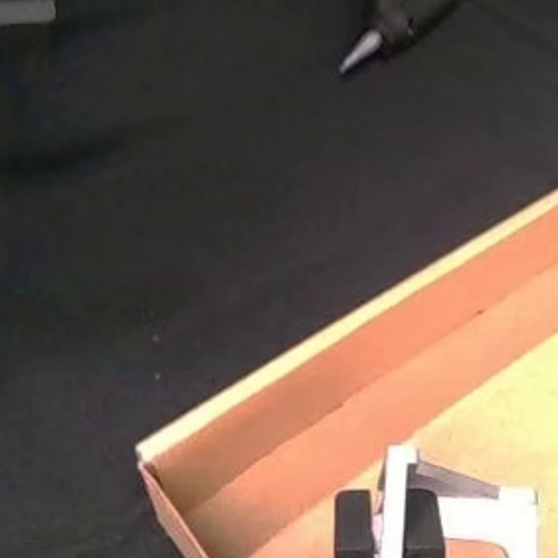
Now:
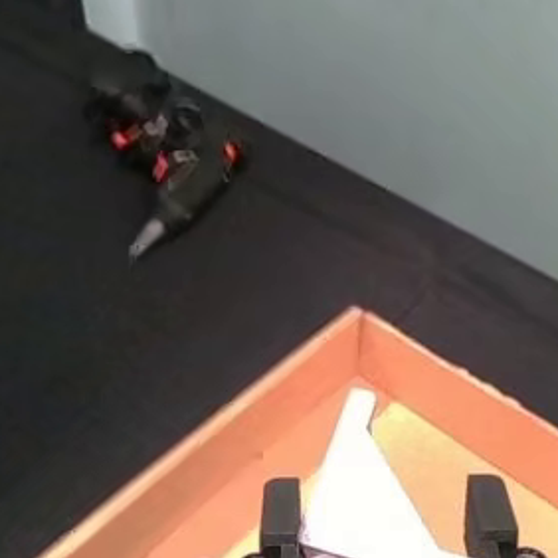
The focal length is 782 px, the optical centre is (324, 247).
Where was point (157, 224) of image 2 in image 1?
[374, 37]
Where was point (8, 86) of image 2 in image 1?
out of view
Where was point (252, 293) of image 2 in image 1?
[477, 130]
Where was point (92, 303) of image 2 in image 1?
[294, 116]
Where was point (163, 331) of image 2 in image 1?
[372, 158]
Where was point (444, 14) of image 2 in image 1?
out of view
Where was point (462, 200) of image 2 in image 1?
out of view
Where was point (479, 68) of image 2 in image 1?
out of view
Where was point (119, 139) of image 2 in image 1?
out of view
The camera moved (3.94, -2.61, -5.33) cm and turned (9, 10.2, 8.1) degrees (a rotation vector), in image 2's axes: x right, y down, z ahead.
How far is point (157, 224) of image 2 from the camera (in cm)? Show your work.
In image 1: (374, 37)
Lens distortion: small
Corrected for the turn = (374, 37) rotated by (-9, -10.2, -8.1) degrees = (214, 168)
Shift in x = 214 - 157 = 57 px
Pixels from centre = 214 - 324 = -110 px
Depth = (focal length * move right - pixels from centre * move ahead) / shift = (782 * 3.94 - (-110) * (-5.33)) / 57 = (3081.08 - 586.3) / 57 = 2494.78 / 57 = 43.8 cm
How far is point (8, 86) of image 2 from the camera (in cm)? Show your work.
In image 1: out of view, so can't triangulate
Estimated depth: about 56.2 cm
